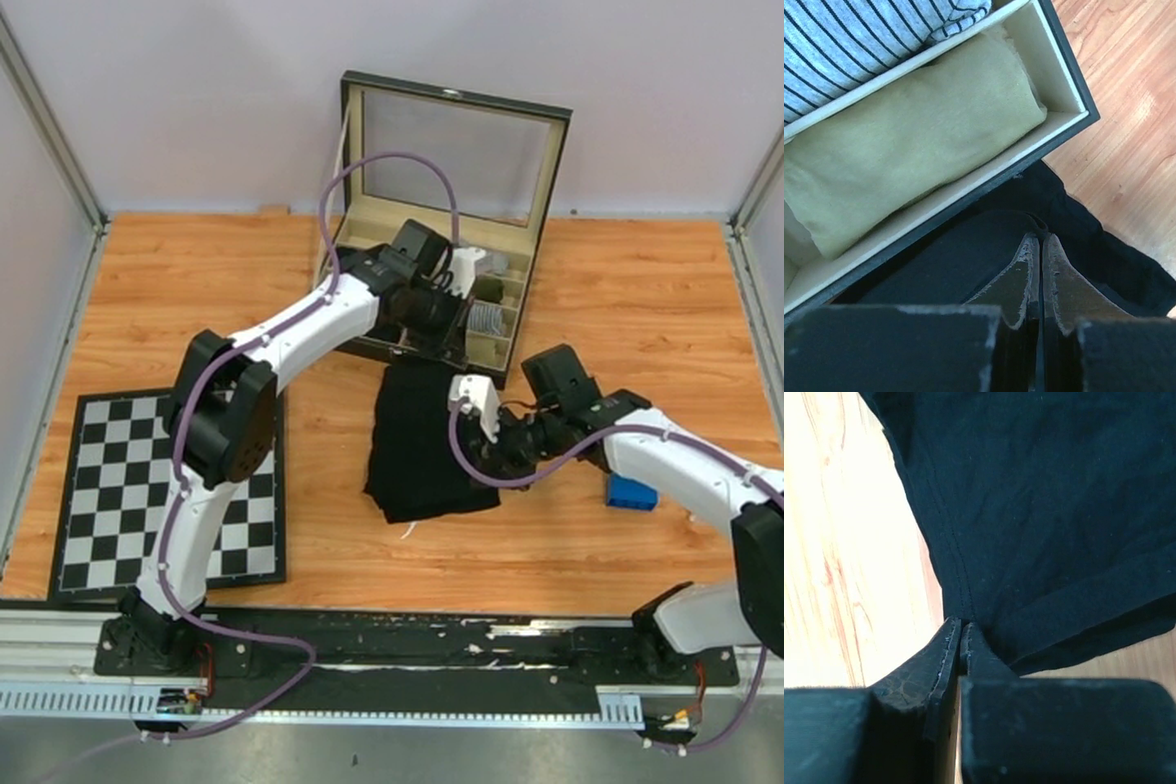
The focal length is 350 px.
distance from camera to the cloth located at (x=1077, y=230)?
233 millimeters
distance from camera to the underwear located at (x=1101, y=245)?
242 millimeters
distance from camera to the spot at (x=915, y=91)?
152 millimeters
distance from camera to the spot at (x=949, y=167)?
161 millimeters
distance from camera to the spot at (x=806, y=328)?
37 millimeters
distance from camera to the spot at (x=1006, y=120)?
160 millimeters
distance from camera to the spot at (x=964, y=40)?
151 millimeters
